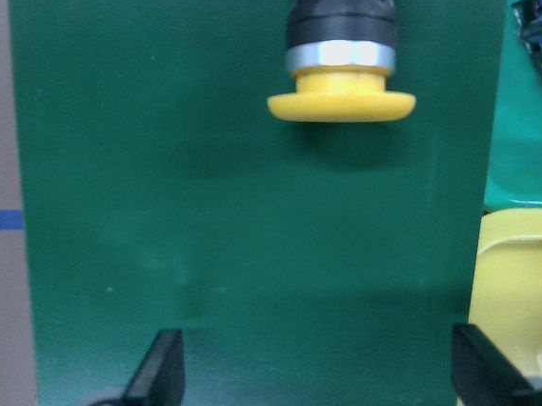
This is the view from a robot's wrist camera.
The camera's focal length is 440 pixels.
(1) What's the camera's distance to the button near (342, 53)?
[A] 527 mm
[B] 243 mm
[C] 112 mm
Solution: C
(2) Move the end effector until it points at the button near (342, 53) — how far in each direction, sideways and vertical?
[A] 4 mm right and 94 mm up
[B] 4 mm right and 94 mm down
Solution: A
